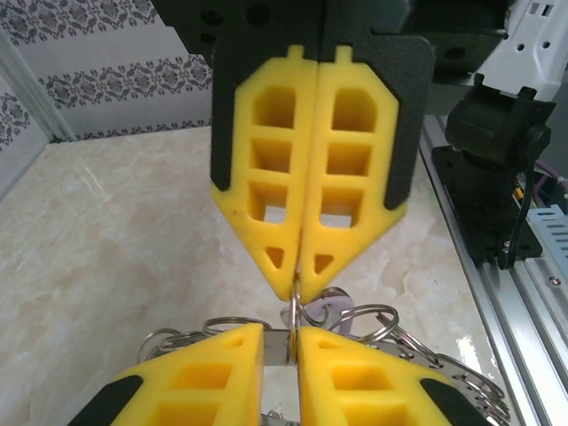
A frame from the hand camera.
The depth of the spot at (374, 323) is 35 centimetres.
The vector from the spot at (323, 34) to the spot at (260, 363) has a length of 8 centimetres.
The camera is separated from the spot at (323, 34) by 8 centimetres.
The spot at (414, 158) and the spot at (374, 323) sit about 30 centimetres from each other.
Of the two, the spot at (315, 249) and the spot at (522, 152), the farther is the spot at (522, 152).
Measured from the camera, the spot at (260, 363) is 9 centimetres away.
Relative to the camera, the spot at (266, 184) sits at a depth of 9 centimetres.
